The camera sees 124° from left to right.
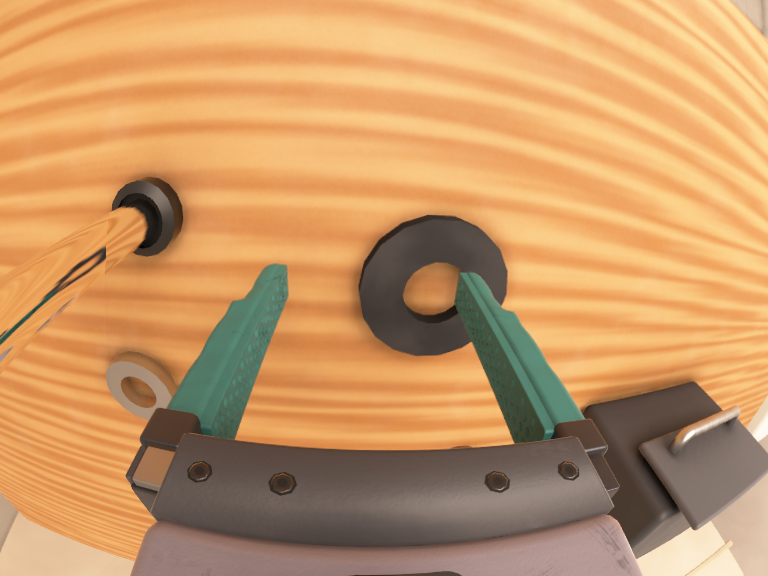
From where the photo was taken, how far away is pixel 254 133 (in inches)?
6.37

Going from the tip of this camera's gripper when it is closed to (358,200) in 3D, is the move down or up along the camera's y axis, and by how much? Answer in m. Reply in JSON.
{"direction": "up", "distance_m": 0.045}

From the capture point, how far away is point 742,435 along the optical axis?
20.5cm

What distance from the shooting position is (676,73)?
159 millimetres

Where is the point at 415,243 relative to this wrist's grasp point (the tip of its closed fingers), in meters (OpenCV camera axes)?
(0.022, -0.022, 0.020)

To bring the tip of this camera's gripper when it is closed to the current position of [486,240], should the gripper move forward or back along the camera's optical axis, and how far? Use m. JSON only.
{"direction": "forward", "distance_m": 0.024}

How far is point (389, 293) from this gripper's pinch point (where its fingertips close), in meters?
0.033

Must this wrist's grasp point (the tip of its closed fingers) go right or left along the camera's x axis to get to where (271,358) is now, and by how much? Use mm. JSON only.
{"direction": "left", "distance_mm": 69}

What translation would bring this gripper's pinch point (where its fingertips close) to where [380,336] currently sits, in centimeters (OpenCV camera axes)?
(0.3, 3.1, 4.4)

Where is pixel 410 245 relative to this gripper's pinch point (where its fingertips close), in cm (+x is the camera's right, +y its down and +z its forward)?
(1.9, -2.1, 2.0)

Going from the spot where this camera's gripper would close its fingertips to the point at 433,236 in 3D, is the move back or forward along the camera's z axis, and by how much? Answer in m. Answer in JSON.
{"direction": "forward", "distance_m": 0.020}

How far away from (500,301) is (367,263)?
8.6 cm

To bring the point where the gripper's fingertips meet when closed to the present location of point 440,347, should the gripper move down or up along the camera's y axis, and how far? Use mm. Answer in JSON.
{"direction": "down", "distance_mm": 40}

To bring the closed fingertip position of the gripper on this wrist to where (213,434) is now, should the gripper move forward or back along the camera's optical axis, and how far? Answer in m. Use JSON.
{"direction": "back", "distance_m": 0.095}

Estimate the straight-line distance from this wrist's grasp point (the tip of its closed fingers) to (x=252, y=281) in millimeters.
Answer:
78

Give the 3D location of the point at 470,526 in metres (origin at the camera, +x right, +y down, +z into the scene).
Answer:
(0.014, 0.037, 0.046)

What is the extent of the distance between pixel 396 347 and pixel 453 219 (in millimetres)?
85

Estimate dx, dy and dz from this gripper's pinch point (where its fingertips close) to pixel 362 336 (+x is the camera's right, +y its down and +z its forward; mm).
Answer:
(-8, 33, 55)

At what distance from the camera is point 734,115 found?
0.565 feet

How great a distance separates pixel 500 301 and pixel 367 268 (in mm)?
85
